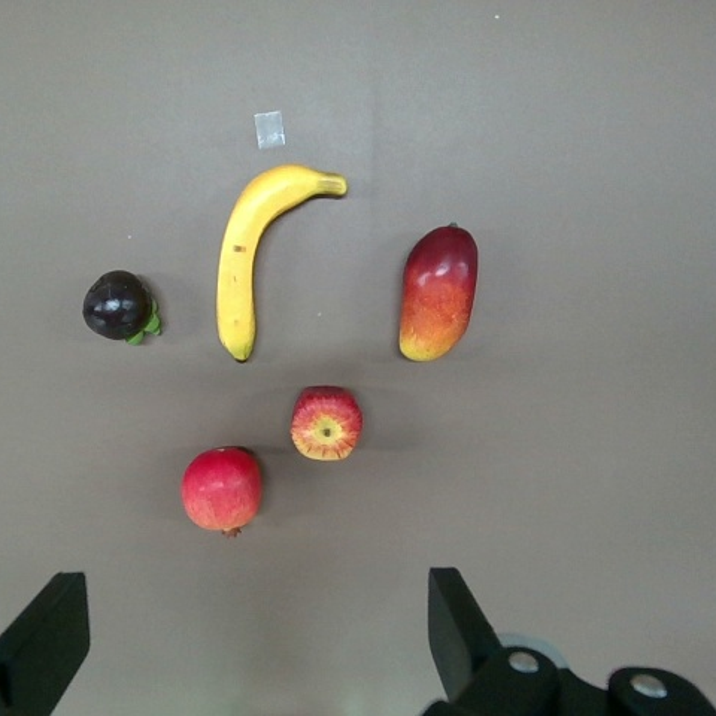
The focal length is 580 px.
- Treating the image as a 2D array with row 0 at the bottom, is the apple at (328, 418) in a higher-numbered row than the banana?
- No
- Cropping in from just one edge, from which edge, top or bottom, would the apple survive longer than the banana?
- Top
